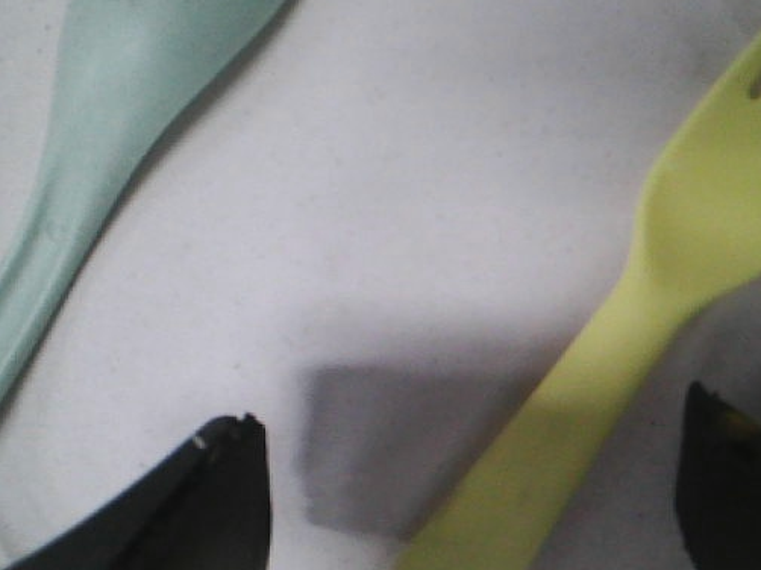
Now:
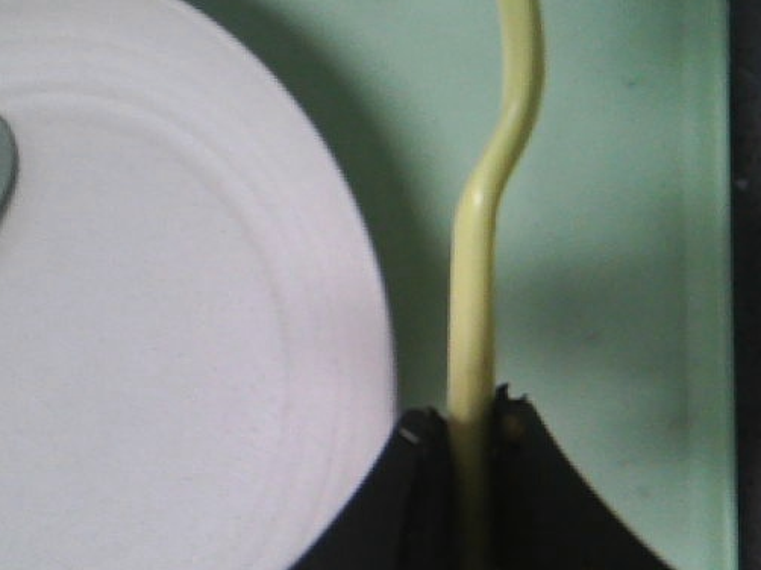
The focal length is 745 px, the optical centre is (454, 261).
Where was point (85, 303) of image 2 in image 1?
[419, 156]
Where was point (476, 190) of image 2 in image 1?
out of view
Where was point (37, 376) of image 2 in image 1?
[326, 262]
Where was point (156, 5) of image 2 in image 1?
out of view
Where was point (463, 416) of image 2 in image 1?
moved
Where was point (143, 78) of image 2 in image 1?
out of view
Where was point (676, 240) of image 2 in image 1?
out of view
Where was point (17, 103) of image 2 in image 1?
out of view
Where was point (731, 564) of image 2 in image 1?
out of view
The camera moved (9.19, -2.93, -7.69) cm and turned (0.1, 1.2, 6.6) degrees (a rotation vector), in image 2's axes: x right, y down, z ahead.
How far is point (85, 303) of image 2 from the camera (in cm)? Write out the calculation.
Same point in image 1: (419, 156)
Lens distortion: small
Corrected for the turn = (419, 156) rotated by (-0.1, -1.2, -6.6) degrees = (392, 163)
Parallax in x = 392 − 85 = 307 px
Pixels from centre = 392 − 454 = -62 px
Depth = (focal length × move right − pixels from centre × move ahead) / parallax = (745 × 9.19 − (-62) × (-7.69)) / 307 = (6846.55 − 476.78) / 307 = 6369.77 / 307 = 20.7 cm
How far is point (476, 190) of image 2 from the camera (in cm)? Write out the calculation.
Same point in image 1: out of view, so can't triangulate
Depth ≈ 11.8 cm
